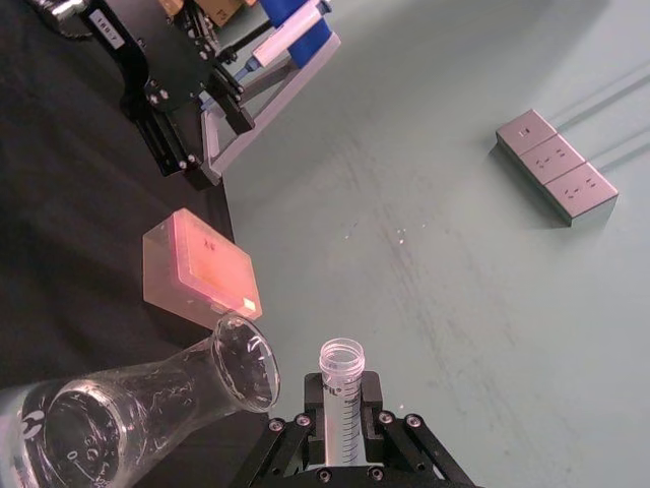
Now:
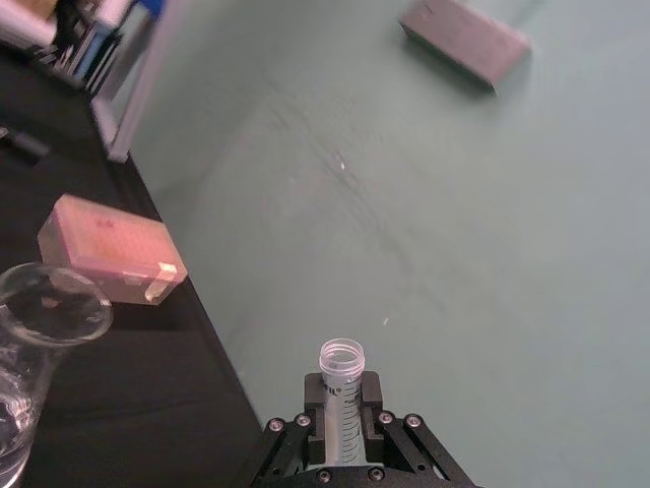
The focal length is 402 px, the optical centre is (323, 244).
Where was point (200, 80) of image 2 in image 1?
[286, 115]
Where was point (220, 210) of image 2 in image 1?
[267, 240]
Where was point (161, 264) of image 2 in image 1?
[245, 300]
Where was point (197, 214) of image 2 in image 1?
[243, 235]
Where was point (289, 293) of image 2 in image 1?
[312, 344]
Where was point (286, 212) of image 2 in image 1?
[332, 265]
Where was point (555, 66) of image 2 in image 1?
[634, 220]
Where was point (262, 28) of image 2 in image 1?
[360, 90]
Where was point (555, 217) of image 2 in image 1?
[601, 362]
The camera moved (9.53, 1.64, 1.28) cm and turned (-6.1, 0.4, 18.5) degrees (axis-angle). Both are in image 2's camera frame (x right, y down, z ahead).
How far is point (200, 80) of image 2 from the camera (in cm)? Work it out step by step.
Match in image 1: (286, 115)
Lens distortion: small
With the camera's turn undone = (286, 115) rotated by (6.1, -0.4, -18.5) degrees = (234, 87)
Shift in x = 234 - 200 = 34 px
Pixels from centre = 234 - 323 = -89 px
Depth = (focal length * move right - pixels from centre * move ahead) / shift = (402 * 9.53 - (-89) * 1.28) / 34 = (3831.06 - (-113.92)) / 34 = 3944.98 / 34 = 116.0 cm
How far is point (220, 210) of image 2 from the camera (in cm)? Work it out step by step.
Match in image 1: (267, 240)
Lens distortion: small
With the camera's turn undone = (267, 240) rotated by (6.1, -0.4, -18.5) degrees = (259, 216)
Shift in x = 259 - 220 = 39 px
Pixels from centre = 259 - 323 = -64 px
Depth = (focal length * move right - pixels from centre * move ahead) / shift = (402 * 9.53 - (-64) * 1.28) / 39 = (3831.06 - (-81.92)) / 39 = 3912.98 / 39 = 100.3 cm
